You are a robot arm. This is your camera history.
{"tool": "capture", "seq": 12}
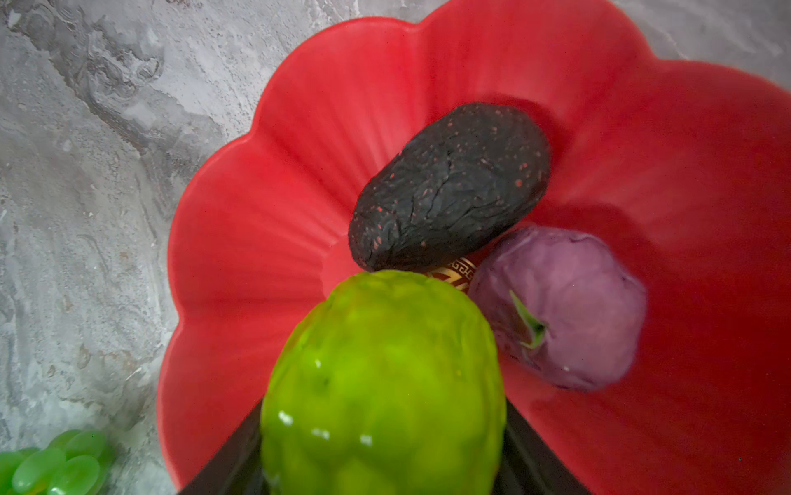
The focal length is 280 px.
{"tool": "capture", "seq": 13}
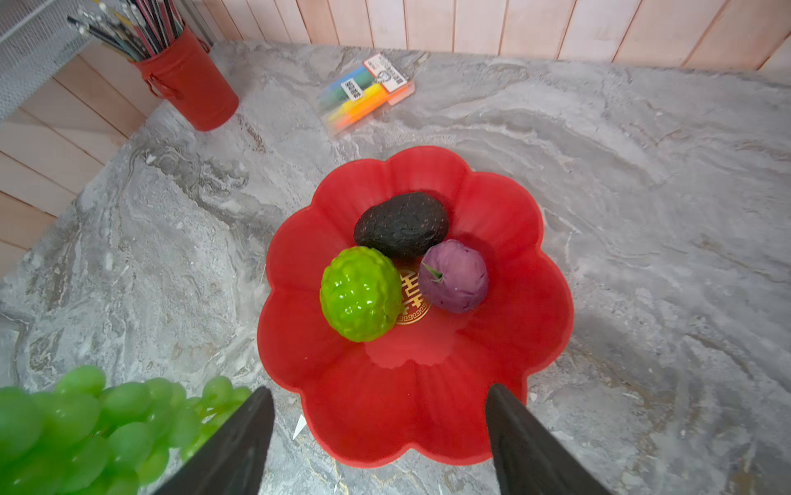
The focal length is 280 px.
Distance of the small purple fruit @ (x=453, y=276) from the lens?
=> It's about 21.9 centimeters away.
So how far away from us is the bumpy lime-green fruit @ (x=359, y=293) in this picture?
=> Estimated at 21.5 centimeters.
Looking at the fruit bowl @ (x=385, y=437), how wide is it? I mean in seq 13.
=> 24.4 centimeters wide.
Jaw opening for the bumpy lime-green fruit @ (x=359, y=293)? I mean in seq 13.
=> The bumpy lime-green fruit @ (x=359, y=293): about 7.4 centimeters.
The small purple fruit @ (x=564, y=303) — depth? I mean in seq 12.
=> Depth: 9.0 centimeters.
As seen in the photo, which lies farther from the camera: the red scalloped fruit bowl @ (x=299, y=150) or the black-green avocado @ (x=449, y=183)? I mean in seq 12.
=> The red scalloped fruit bowl, it's more distant.
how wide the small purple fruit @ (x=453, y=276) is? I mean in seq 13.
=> I'd estimate 5.9 centimeters.
